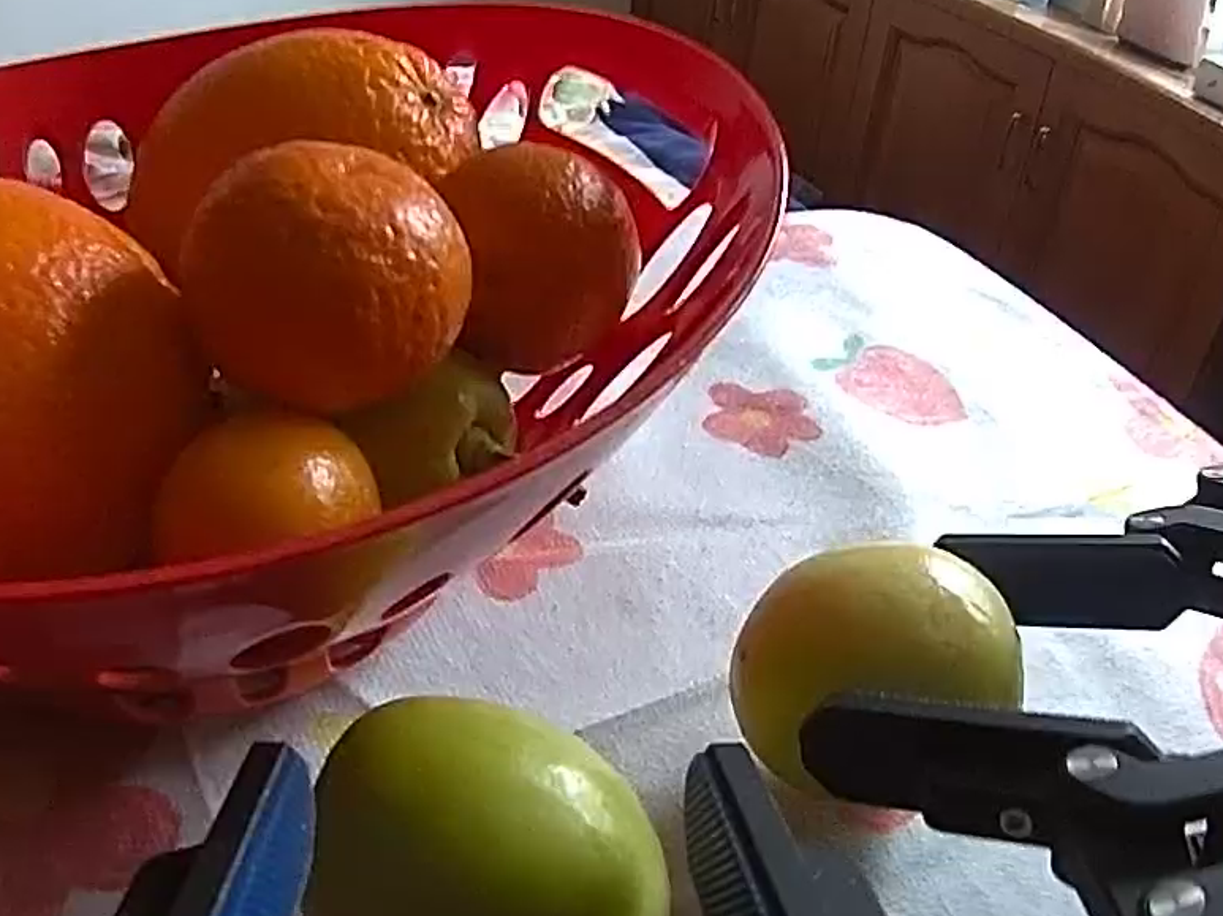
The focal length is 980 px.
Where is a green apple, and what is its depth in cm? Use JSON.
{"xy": [488, 888], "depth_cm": 11.7}
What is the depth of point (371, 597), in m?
0.121
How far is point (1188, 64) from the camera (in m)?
1.102
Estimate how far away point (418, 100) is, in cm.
19.4
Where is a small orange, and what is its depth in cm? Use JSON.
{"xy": [329, 272], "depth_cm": 13.2}
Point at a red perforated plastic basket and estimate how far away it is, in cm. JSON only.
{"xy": [241, 630], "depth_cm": 11.2}
